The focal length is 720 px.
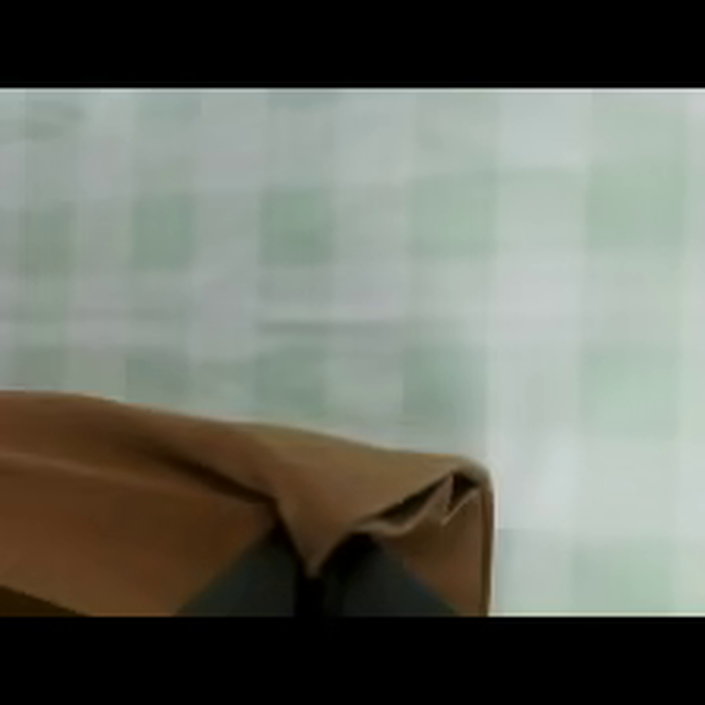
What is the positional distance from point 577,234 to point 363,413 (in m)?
0.13

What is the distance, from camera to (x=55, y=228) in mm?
430

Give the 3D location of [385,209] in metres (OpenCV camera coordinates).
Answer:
(0.040, -0.091, 0.360)

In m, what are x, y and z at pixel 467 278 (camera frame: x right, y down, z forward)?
(0.077, -0.054, 0.346)

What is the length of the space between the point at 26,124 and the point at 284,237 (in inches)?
7.33

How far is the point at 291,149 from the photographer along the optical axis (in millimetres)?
378

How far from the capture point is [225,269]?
0.39 metres

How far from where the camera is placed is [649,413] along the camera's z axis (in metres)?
0.32

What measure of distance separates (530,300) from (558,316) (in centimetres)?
1.5

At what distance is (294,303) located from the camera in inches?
14.83

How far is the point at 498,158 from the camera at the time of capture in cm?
34.2

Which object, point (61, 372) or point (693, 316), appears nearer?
point (693, 316)

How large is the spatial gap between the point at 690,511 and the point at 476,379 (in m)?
0.11

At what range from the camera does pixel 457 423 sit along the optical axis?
1.137ft

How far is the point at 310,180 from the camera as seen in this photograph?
37.4cm

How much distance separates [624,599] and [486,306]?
14.5cm

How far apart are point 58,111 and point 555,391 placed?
0.33 metres

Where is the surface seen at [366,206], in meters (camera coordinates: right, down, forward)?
(0.031, -0.094, 0.364)

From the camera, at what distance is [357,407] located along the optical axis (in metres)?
0.36
